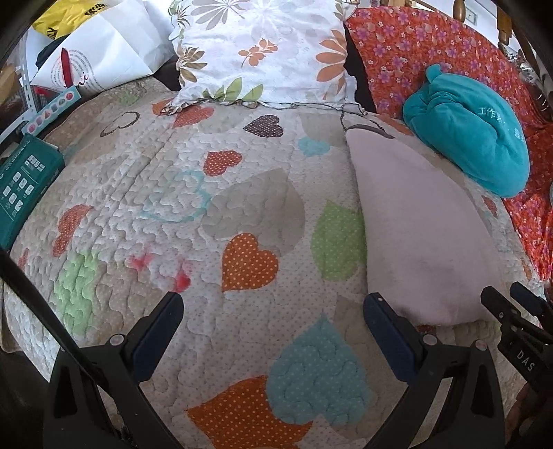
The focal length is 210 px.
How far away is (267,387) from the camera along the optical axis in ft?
0.428

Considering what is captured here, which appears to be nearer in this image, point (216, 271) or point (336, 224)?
point (216, 271)

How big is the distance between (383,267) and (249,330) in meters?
0.120

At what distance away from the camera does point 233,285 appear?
0.181 m

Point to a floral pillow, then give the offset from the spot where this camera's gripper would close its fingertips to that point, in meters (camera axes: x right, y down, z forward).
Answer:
[263,52], offset (-0.021, -0.405, 0.191)

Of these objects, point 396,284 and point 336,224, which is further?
point 336,224

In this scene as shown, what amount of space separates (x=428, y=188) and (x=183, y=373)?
1.043 ft

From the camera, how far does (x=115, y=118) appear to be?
0.378m

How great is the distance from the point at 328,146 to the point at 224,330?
0.297 m

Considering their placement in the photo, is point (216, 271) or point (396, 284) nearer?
point (396, 284)

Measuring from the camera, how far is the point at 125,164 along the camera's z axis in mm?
275

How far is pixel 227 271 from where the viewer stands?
190mm

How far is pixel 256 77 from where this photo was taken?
0.354 metres

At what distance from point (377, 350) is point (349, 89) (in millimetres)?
519

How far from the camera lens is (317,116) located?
375 mm

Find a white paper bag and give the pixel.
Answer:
(97,59)

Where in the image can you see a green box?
(24, 187)

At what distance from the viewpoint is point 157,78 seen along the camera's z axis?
46.4 cm

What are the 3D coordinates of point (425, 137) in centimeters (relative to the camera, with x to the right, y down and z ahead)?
(33.7, -21.0, 34.7)

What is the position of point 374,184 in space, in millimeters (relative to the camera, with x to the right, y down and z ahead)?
(110, -52, 209)
